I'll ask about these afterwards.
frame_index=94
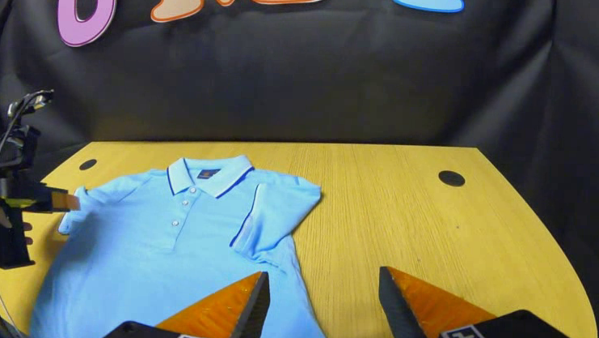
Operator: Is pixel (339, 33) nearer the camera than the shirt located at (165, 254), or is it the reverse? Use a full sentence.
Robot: Of pixel (339, 33) and the shirt located at (165, 254), the camera is closer to the shirt located at (165, 254).
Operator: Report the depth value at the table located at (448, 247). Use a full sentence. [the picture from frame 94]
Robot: Measured from the camera, the table located at (448, 247) is 30.0cm away.
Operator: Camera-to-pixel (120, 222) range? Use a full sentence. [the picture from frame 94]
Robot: Pixel (120, 222) appears at a camera distance of 34.1cm.
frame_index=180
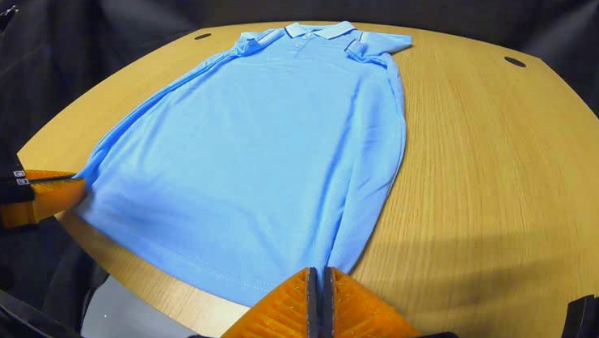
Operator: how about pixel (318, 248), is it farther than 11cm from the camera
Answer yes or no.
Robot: Yes
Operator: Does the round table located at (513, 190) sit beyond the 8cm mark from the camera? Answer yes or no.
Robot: Yes
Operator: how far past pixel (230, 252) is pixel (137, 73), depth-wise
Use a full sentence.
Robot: Compared with pixel (230, 252), pixel (137, 73) is farther from the lens by 31.8cm.
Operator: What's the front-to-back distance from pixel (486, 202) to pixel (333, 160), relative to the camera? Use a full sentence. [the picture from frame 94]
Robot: The front-to-back separation from pixel (486, 202) back to pixel (333, 160) is 13.4cm.
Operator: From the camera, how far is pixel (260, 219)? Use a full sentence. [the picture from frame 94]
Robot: The distance between the lens and pixel (260, 219) is 34.4cm.
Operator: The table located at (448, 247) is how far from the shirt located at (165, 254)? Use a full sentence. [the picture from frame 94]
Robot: The Euclidean distance from the shirt located at (165, 254) to the table located at (448, 247) measures 38.5cm.
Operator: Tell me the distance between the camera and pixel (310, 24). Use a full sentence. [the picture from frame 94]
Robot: Pixel (310, 24) appears at a camera distance of 40.8cm.
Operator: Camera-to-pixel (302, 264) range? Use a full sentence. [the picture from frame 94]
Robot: From the look of it, pixel (302, 264) is 29.6cm from the camera.
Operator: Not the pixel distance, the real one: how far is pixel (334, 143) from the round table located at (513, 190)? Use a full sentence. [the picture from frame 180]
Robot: The real-world distance between pixel (334, 143) and the round table located at (513, 190) is approximately 18.3cm.
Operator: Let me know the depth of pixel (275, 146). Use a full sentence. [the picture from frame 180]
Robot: Seen from the camera, pixel (275, 146) lies at a depth of 25.3cm.
